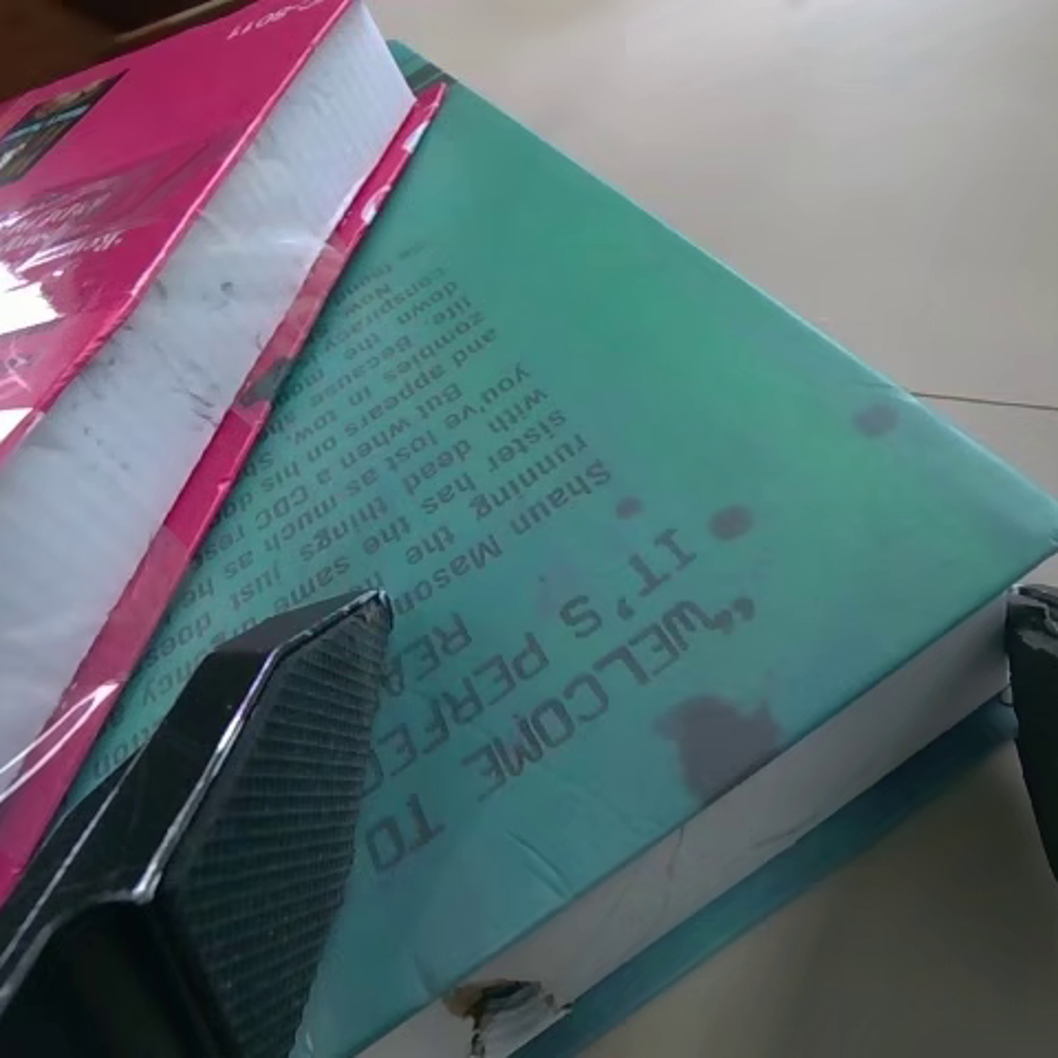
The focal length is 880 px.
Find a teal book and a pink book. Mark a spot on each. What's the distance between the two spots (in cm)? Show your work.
Teal book: pixel (697, 567), depth ≈ 9.4 cm
Pink book: pixel (137, 225), depth ≈ 14.5 cm
Offset in the image plane ≈ 10.4 cm
Depth offset = 14.5 − 9.4 = 5.1 cm
Distance = √(offset in the image plane² + depth offset²) = √(10.4² + 5.1²) = 11.6 cm
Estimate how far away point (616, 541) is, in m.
0.101
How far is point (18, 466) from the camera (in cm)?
11.2
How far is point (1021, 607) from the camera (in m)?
0.085
